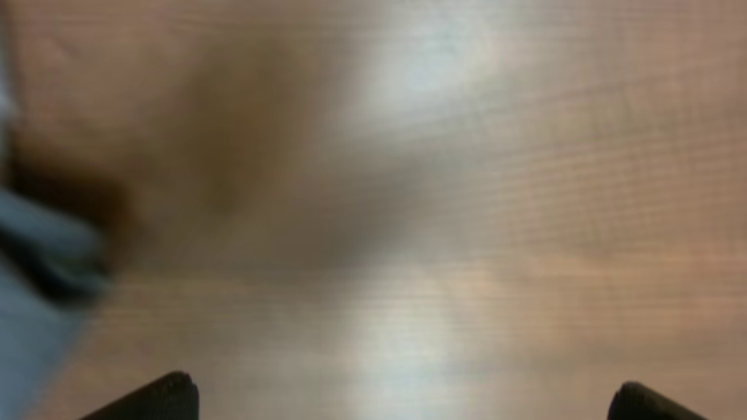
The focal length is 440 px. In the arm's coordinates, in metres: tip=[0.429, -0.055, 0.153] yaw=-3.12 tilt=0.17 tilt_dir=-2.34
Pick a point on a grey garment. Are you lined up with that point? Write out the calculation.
Grey garment: at (36, 246)
Spot straight below the gripper: (370, 209)
Offset right in the picture ≈ -0.178 m
Offset up in the picture ≈ -0.016 m
Picture right, in the arm's axes = (cos(yaw), sin(yaw)) = (cos(-3.12), sin(-3.12)) = (-1.000, -0.022)
Picture up, in the arm's axes = (-sin(yaw), cos(yaw)) = (0.022, -1.000)
Move = offset right × picture right + offset up × picture up = -0.178 × (-1.000, -0.022) + (-0.016) × (0.022, -1.000) = (0.178, 0.020) m
Target = tip + move = (0.429, -0.055) + (0.178, 0.020) = (0.607, -0.035) m
Length of the move = √(0.178² + 0.020²) = 0.179 m
Lined up (within 0.02 m)? 0.179 ≥ 0.02, so no
